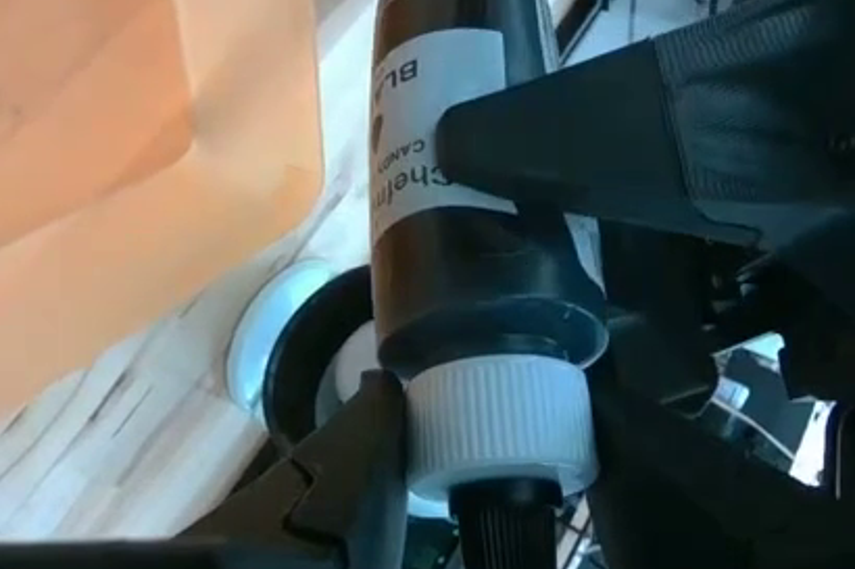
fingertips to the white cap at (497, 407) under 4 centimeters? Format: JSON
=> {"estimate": true}
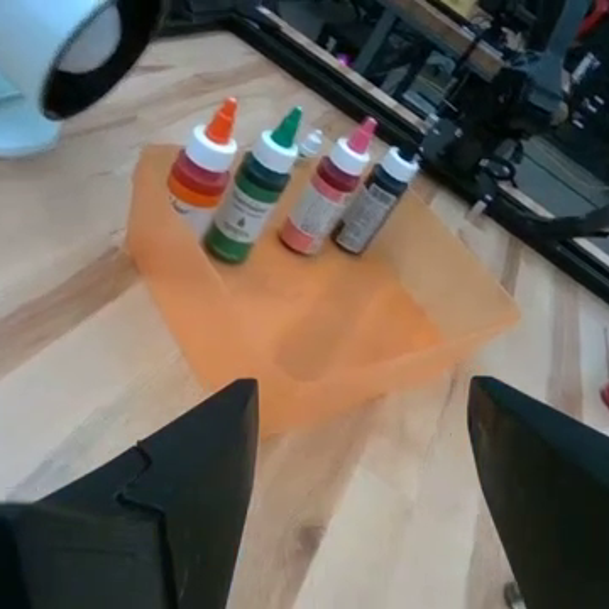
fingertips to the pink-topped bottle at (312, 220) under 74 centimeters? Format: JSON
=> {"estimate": true}
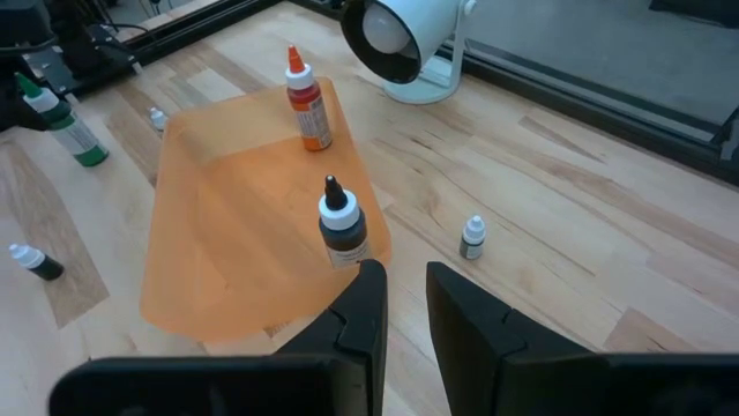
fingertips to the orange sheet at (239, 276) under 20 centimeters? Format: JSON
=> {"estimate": false}
